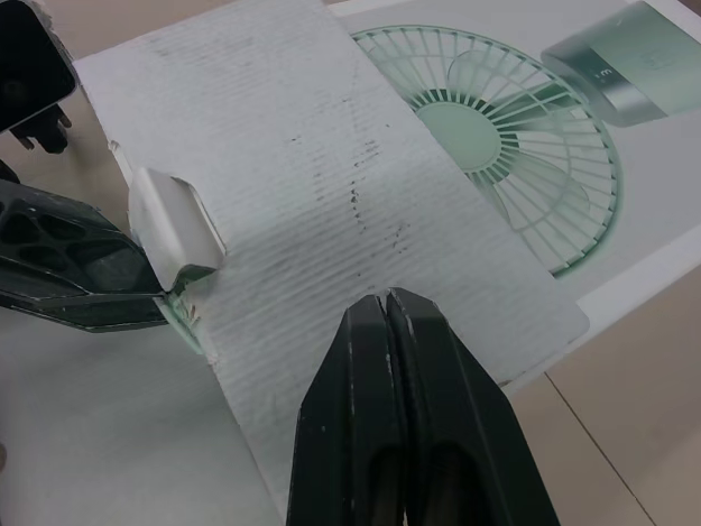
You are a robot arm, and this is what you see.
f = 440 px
Q: Which of the spot at pixel (302, 377) and the spot at pixel (215, 61) is at the greater distance from the camera?
A: the spot at pixel (215, 61)
Q: Which of the spot at pixel (301, 385) and the spot at pixel (608, 468) is at the greater distance from the camera?
A: the spot at pixel (608, 468)
Q: Which of the spot at pixel (33, 16) and the spot at pixel (249, 298) is at the greater distance from the camera?
A: the spot at pixel (33, 16)
Q: Compute the depth of the spot at pixel (418, 430) in camera coordinates. Roughly is fine.
A: 6 cm
Q: How long would a straight line from the spot at pixel (33, 16) to the spot at pixel (608, 468) be? Roughly is fine.
A: 28 cm
